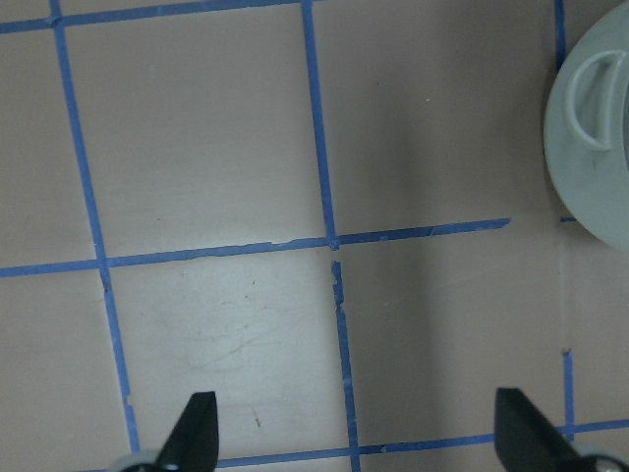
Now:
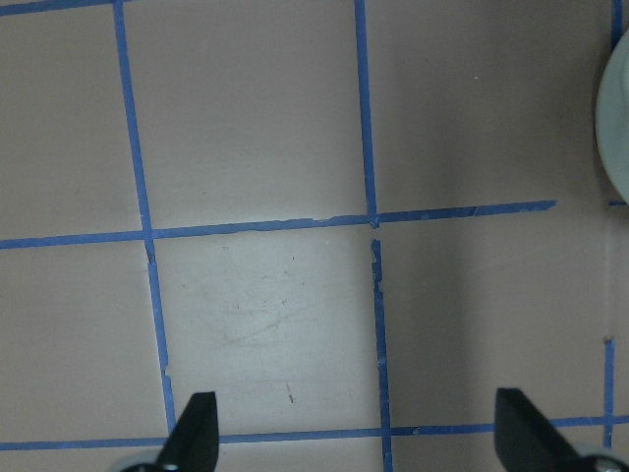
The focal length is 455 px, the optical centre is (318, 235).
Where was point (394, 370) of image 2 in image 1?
[359, 389]
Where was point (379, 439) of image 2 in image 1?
[348, 458]
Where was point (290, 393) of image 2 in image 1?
[256, 417]
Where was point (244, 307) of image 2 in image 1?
[205, 333]
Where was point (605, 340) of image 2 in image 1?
[564, 352]
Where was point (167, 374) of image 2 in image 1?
[129, 403]
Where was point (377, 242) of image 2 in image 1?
[338, 264]
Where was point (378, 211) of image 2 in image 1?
[337, 234]
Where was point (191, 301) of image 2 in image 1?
[150, 329]
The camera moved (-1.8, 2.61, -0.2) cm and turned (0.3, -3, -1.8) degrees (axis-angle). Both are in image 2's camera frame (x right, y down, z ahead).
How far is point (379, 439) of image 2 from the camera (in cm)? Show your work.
In image 1: (348, 458)
Lens distortion: small
Without the rotation = (348, 458) rotated by (-0.3, 3, 1.8) degrees = (365, 463)
Shift in y = 463 - 439 = 24 px
Pixels from centre = 463 - 235 = 228 px
Depth = (focal length * move down - pixels from centre * move ahead) / shift = (455 * 2.61 - 228 * (-0.2)) / 24 = (1187.55 - (-45.6)) / 24 = 1233.15 / 24 = 51.4 cm
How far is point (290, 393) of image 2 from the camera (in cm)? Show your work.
In image 1: (256, 417)
Lens distortion: small
Without the rotation = (256, 417) rotated by (-0.3, 3, 1.8) degrees = (274, 417)
Shift in y = 417 - 393 = 24 px
Pixels from centre = 417 - 235 = 182 px
Depth = (focal length * move down - pixels from centre * move ahead) / shift = (455 * 2.61 - 182 * (-0.2)) / 24 = (1187.55 - (-36.4)) / 24 = 1223.95 / 24 = 51.0 cm
